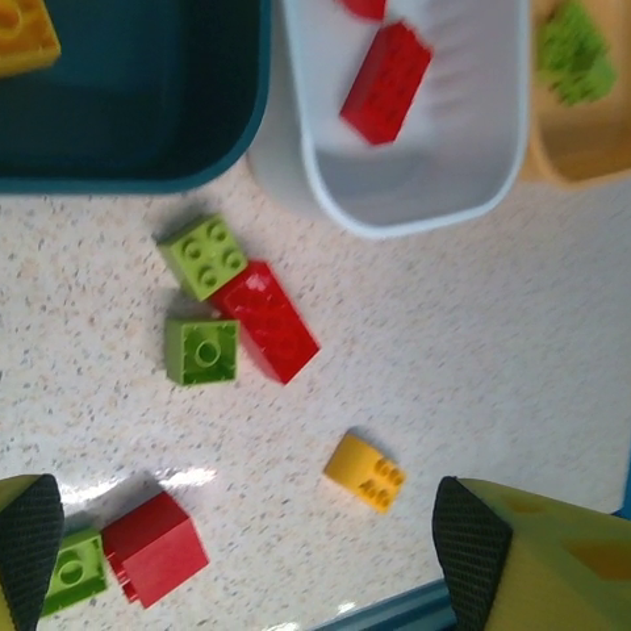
Determine the lateral and vertical displacement of the end effector required to align it with the pale yellow lego at (8, 36) in the gripper's frame. 0.091m to the left and 0.080m up.
To center the gripper on the small green brick at (201, 347), go left or right? Left.
